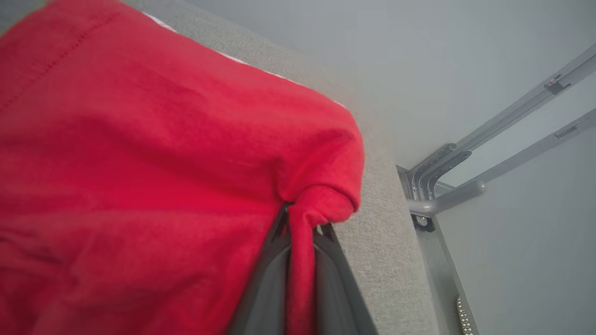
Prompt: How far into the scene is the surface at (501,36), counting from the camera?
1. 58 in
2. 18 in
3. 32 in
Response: 2

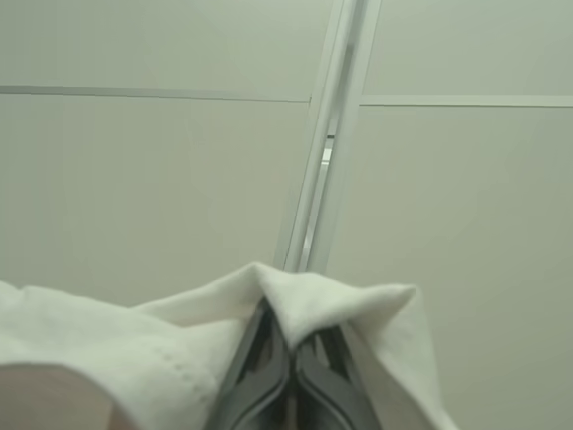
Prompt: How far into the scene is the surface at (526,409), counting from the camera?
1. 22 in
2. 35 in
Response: 1

